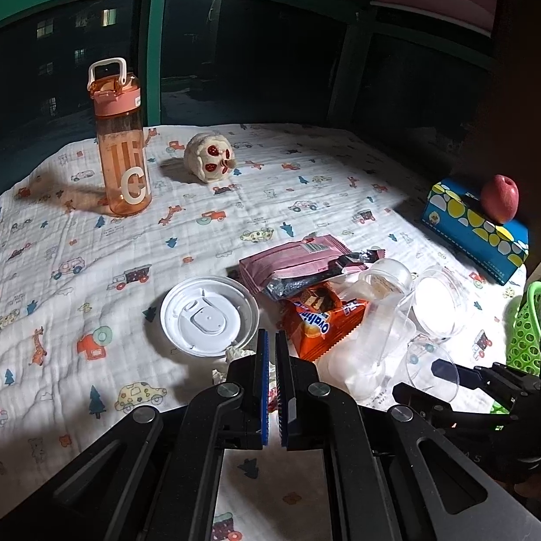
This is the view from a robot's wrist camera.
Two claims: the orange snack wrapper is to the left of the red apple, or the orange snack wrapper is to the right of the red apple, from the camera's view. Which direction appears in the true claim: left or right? left
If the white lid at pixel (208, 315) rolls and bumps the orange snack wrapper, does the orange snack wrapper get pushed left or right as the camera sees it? right
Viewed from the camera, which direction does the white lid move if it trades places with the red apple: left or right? right
